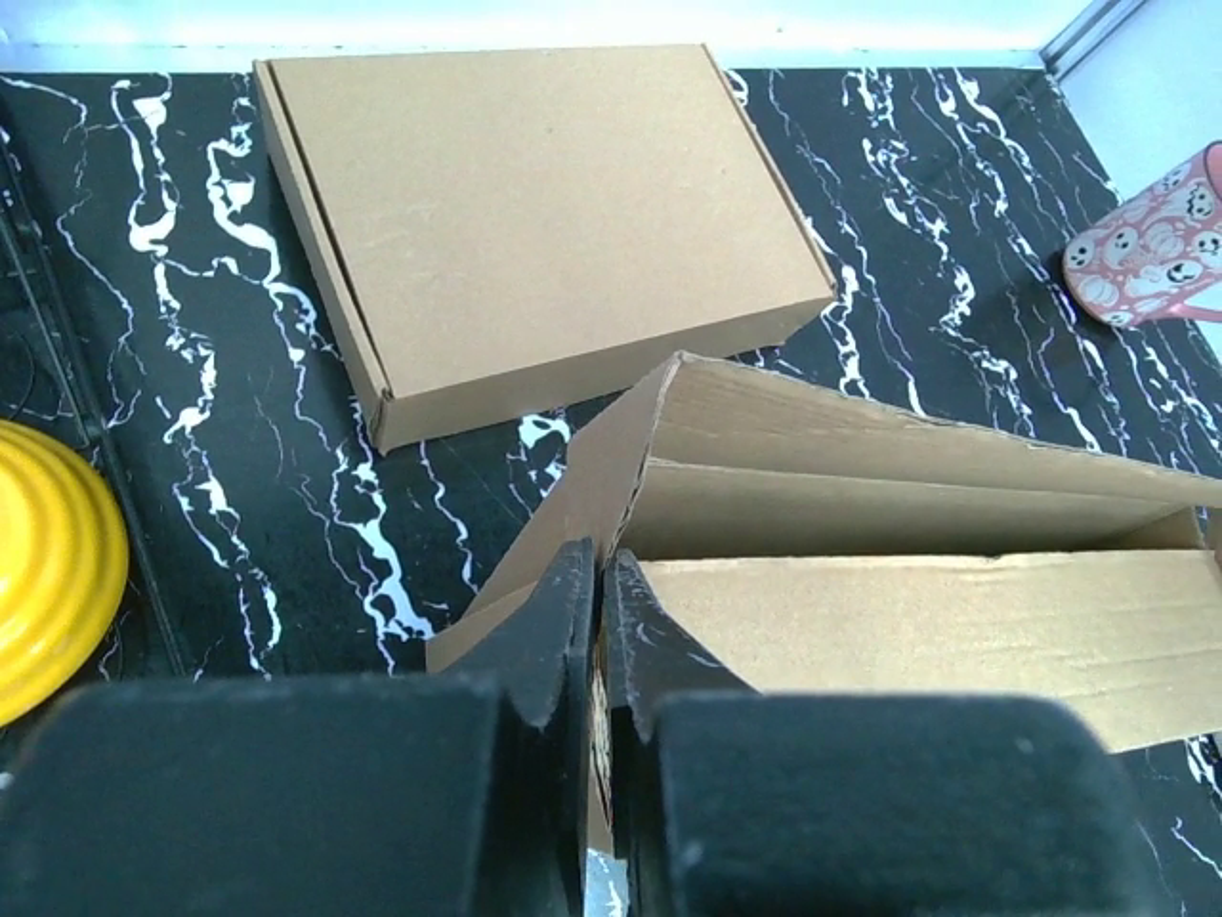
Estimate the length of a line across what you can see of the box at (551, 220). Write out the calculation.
True span ≈ 18.9 cm
Opposite edges: (506, 52), (597, 393)
Span in pixels = √((597 − 506)² + (393 − 52)²) = 353 px
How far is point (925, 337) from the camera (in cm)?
52.1
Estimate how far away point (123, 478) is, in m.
0.320
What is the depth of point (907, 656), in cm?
20.2
